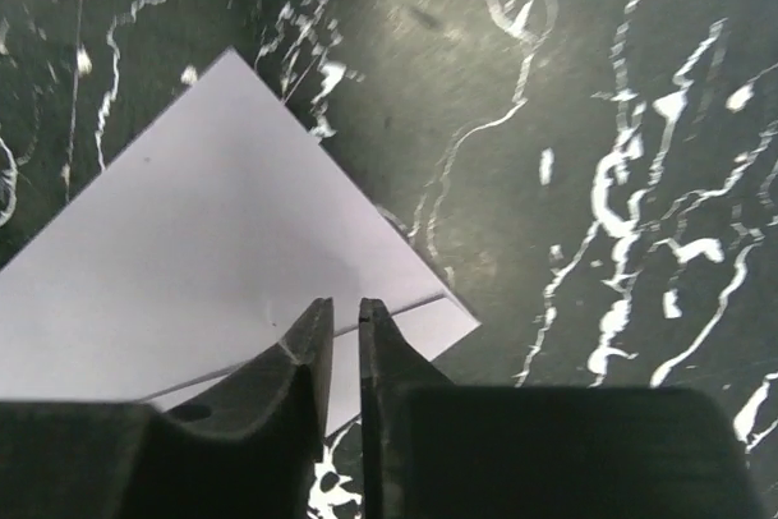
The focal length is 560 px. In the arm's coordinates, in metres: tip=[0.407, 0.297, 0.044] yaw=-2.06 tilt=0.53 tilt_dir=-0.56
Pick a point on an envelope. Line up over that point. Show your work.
Envelope: pixel (222, 229)
Where the gripper would land: (343, 278)
Gap right in the image ≈ -0.034 m
Gap up in the image ≈ 0.018 m
Image right, in the arm's axes = (cos(yaw), sin(yaw)) = (cos(-2.06), sin(-2.06)) = (-0.470, -0.883)
Image up, in the arm's axes = (-sin(yaw), cos(yaw)) = (0.883, -0.470)
Move = gap right · image right + gap up · image up = -0.034 · (-0.470, -0.883) + 0.018 · (0.883, -0.470) = (0.032, 0.022) m
Goal = tip + move = (0.407, 0.297) + (0.032, 0.022) = (0.439, 0.319) m
Distance to move = √(0.032² + 0.022²) = 0.039 m
Already lined up (within 0.02 m)? 0.039 ≥ 0.02, so no
